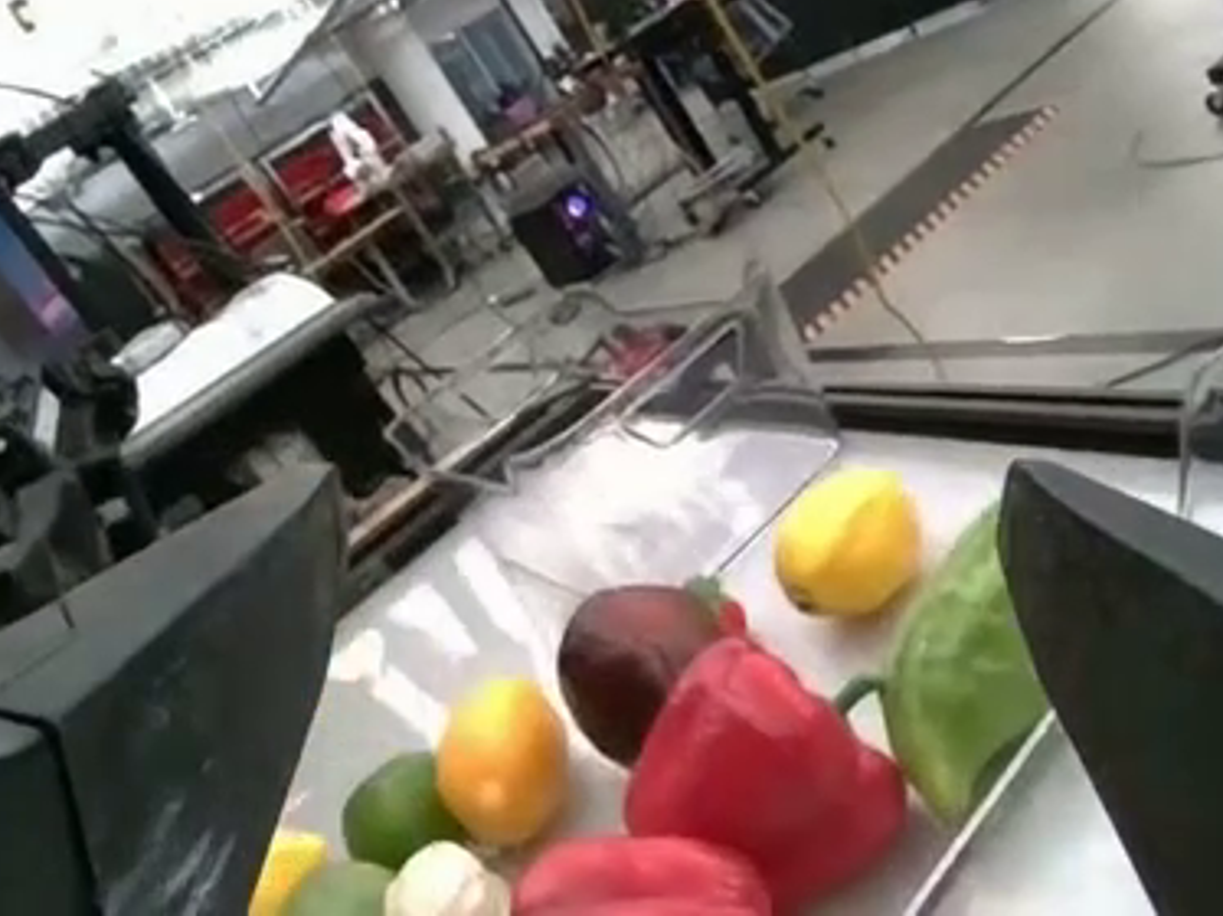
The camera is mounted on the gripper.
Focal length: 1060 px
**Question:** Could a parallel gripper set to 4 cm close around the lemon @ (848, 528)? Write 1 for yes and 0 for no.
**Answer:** 0

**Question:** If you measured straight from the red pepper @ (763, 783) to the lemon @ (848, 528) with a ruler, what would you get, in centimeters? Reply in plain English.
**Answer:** That's roughly 13 cm.

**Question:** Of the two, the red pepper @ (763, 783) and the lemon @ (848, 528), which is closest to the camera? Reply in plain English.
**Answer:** The red pepper is nearer the lens.

